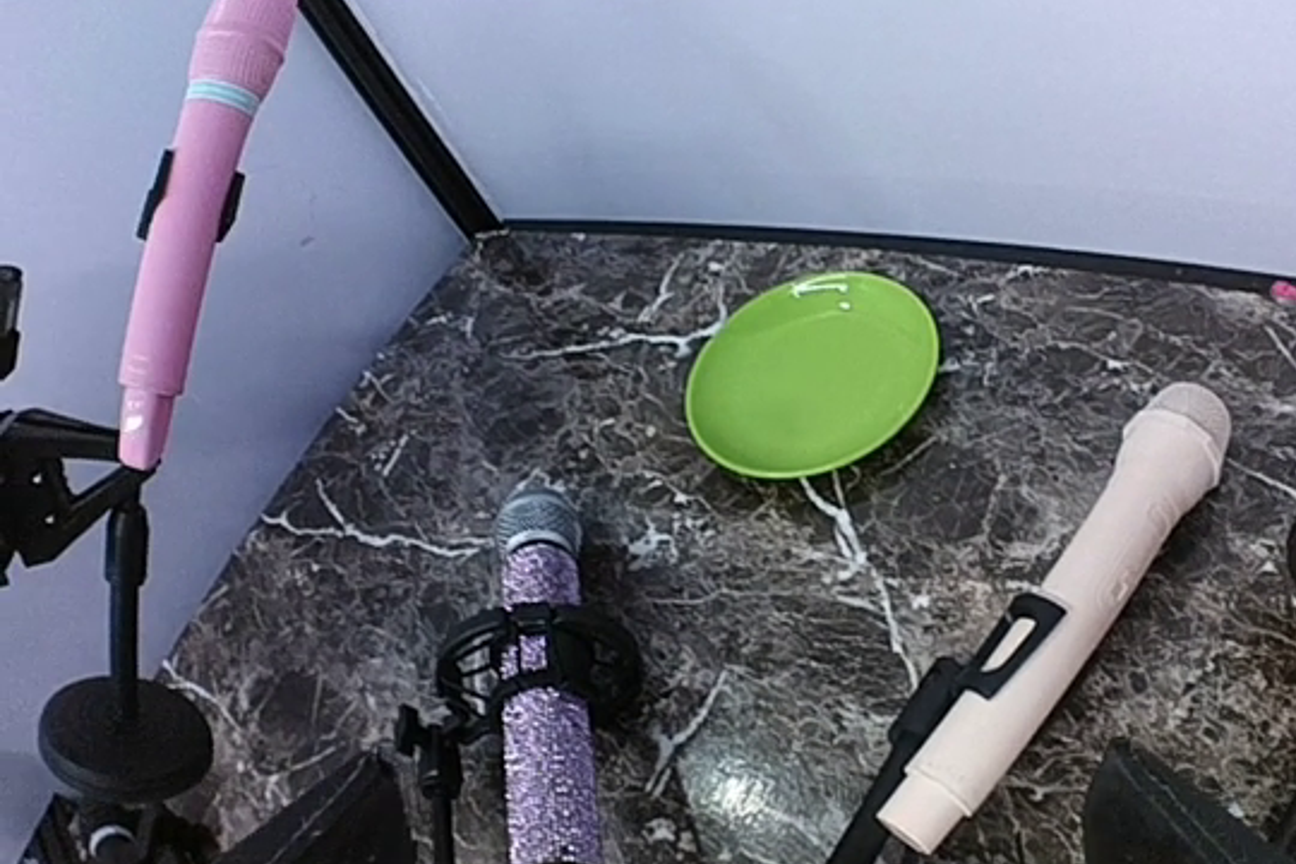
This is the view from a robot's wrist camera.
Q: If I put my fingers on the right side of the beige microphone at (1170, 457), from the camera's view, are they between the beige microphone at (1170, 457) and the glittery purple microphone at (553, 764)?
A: no
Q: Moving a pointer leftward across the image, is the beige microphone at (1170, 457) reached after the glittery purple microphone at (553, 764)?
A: no
